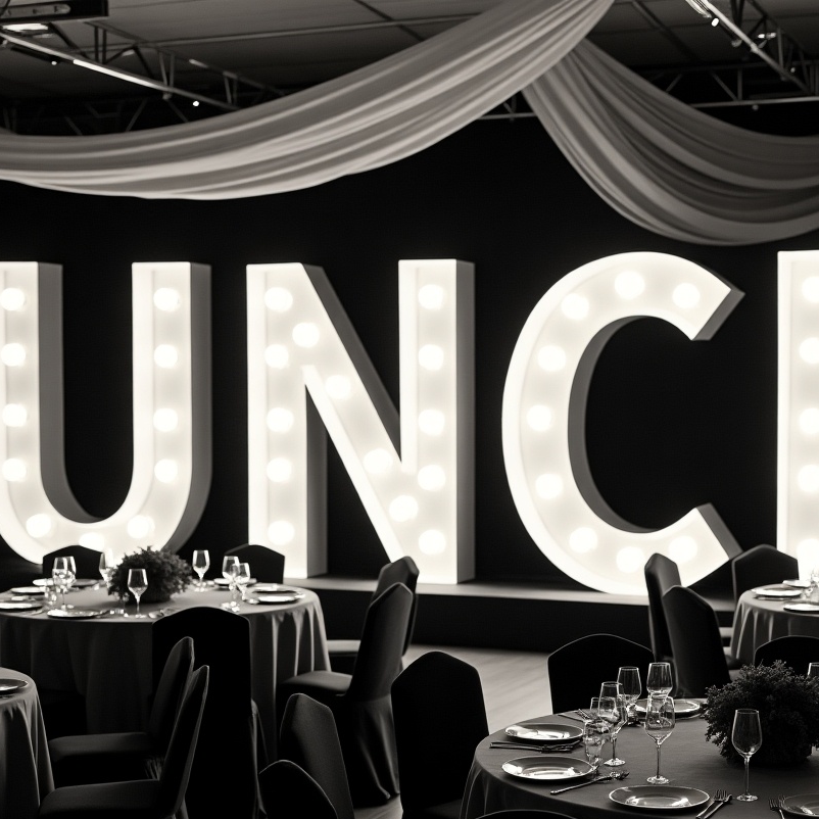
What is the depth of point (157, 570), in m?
6.543
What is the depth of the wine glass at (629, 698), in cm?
367.4
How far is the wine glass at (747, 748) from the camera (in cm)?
324.2
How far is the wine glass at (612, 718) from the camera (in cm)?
359.4
